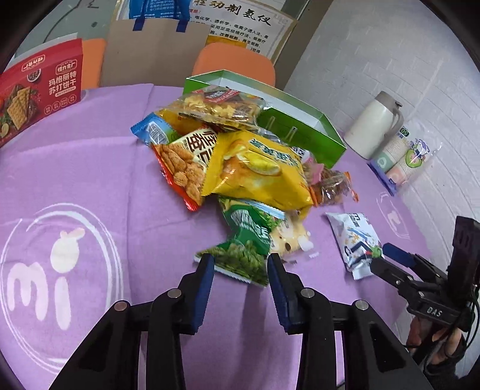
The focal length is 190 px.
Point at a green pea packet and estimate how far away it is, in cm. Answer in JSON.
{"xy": [240, 257], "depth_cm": 12.2}
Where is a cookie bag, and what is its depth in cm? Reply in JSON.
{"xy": [225, 107], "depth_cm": 16.1}
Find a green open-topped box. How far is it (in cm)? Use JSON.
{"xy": [295, 122], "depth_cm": 24.1}
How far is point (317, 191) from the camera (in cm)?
23.7
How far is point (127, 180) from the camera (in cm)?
15.7
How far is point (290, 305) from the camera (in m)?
0.071
